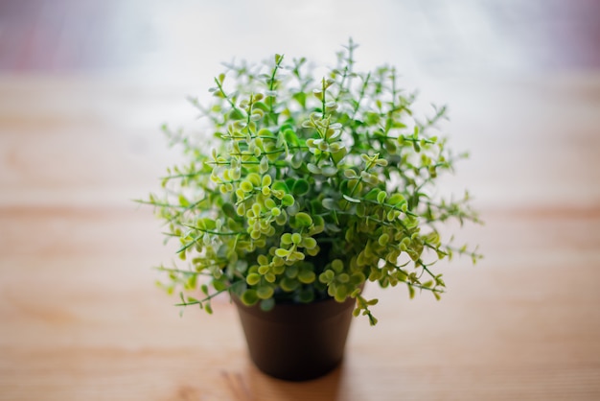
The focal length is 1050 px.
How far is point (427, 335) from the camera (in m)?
0.84
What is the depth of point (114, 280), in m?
0.90
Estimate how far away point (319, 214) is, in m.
0.71
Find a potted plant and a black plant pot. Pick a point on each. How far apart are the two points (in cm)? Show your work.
Potted plant: at (308, 203), depth ≈ 71.1 cm
Black plant pot: at (297, 337), depth ≈ 75.9 cm
Gap in the image plane ≈ 9.7 cm
Depth gap = 75.9 - 71.1 = 4.8 cm
Total distance = √(gap in the image plane² + depth gap²) = √(9.7² + 4.8²) = 10.8 cm
